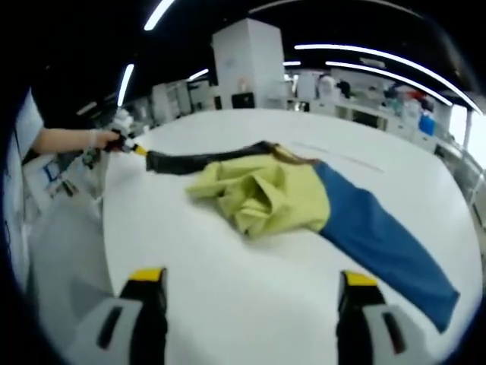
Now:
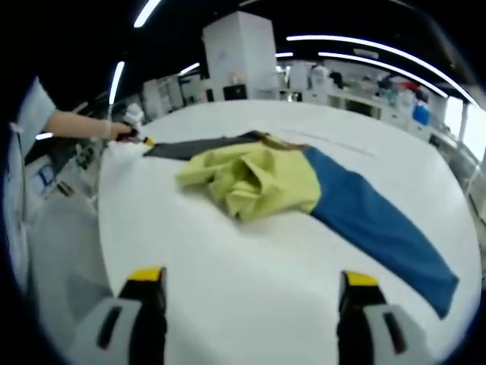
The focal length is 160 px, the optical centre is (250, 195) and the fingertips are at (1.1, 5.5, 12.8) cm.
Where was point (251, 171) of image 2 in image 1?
[261, 189]
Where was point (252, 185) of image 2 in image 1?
[262, 203]
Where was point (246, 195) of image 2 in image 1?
[256, 213]
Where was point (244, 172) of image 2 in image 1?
[254, 190]
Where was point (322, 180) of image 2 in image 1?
[332, 198]
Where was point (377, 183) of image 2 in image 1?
[384, 200]
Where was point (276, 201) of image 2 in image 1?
[285, 219]
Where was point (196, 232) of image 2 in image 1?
[204, 246]
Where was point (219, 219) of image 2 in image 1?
[228, 233]
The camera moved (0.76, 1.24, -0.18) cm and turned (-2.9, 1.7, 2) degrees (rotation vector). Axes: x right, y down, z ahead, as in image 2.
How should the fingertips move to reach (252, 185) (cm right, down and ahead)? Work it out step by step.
Match in image 1: (262, 203)
Lens distortion: small
With the camera's turn undone = (262, 203) rotated by (2.9, -1.7, -2) degrees = (257, 195)
Disparity in y = 195 − 185 = 10 px
Pixels from centre = 195 − 195 = 0 px
Depth = (focal length × move down − pixels from centre × move ahead) ÷ disparity = (160 × 1.24 − 0 × (-0.18)) ÷ 10 = (198.4 − 0) ÷ 10 = 198.4 ÷ 10 = 19.8 cm
Right of the camera = (x − centre x) × depth ÷ focal length = (252 − 250) × 19.8 ÷ 160 = 0.2 cm
Down from the camera = (y − centre y) × depth ÷ focal length = (185 − 195) × 19.8 ÷ 160 = -1.2 cm
From the fingertips = (right, down, depth) − fingertips = (0.2, -1.2, 19.8) − (1.1, 5.5, 12.8) = (-0.9, -6.7, 7.0) cm
Between the fingers? no
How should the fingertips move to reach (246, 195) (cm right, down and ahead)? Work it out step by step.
Match in image 1: (256, 213)
Lens distortion: small
With the camera's turn undone = (256, 213) rotated by (2.9, -1.7, -2) degrees = (252, 205)
Disparity in y = 205 − 195 = 10 px
Pixels from centre = 205 − 195 = 10 px
Depth = (focal length × move down − pixels from centre × move ahead) ÷ disparity = (160 × 1.24 − 10 × (-0.18)) ÷ 10 = (198.4 − (-1.8)) ÷ 10 = 200.2 ÷ 10 = 20.0 cm
Right of the camera = (x − centre x) × depth ÷ focal length = (246 − 250) × 20.0 ÷ 160 = -0.5 cm
Down from the camera = (y − centre y) × depth ÷ focal length = (195 − 195) × 20.0 ÷ 160 = 0.0 cm
From the fingertips = (right, down, depth) − fingertips = (-0.5, 0.0, 20.0) − (1.1, 5.5, 12.8) = (-1.6, -5.5, 7.2) cm
Between the fingers? no
